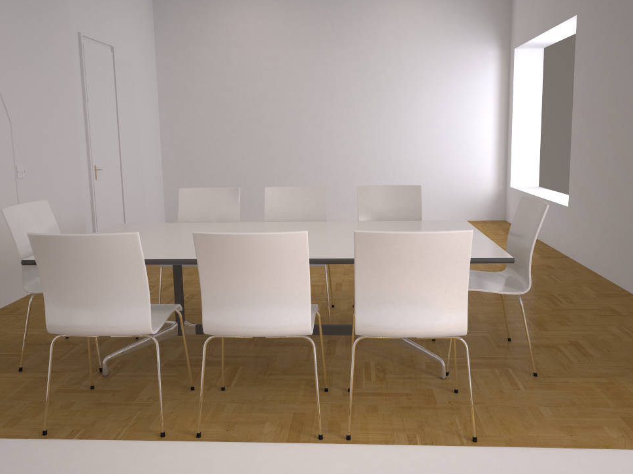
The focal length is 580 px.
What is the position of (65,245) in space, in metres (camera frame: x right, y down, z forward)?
(-1.04, 0.04, 2.40)

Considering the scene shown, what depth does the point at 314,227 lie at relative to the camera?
3.73 m

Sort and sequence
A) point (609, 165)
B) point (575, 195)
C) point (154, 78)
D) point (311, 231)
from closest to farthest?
1. point (311, 231)
2. point (609, 165)
3. point (575, 195)
4. point (154, 78)

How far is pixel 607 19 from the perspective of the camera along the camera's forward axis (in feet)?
16.5

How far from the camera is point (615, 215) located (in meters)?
4.93

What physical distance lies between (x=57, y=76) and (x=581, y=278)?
5183 millimetres

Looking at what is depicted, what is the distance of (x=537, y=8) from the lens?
6938 millimetres

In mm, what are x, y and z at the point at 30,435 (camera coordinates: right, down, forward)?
(-1280, 890, 2629)

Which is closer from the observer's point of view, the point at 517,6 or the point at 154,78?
the point at 517,6

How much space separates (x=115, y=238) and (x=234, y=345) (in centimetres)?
150

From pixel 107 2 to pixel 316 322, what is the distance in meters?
5.09

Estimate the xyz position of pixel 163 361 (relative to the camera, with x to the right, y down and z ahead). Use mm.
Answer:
(-903, 736, 3459)

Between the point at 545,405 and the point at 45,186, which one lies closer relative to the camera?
the point at 545,405

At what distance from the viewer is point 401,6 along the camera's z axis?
8214 mm

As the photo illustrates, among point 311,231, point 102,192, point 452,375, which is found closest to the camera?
point 452,375

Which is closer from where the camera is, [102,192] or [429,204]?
[102,192]

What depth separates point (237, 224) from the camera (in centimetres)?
393

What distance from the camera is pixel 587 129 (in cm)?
550

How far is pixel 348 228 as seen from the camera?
368 centimetres

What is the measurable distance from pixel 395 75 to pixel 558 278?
433 cm

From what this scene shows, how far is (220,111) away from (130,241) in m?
6.57

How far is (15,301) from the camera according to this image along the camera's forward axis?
15.7 ft

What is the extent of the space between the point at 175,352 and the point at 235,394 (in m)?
0.76
